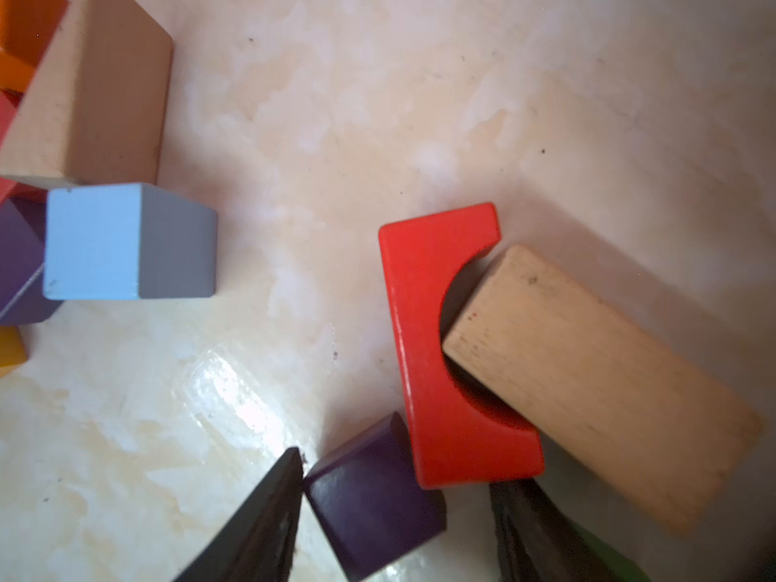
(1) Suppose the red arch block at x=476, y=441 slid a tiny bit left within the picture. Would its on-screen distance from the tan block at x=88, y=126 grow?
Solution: no
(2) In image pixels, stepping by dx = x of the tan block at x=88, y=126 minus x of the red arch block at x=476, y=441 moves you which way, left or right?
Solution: left
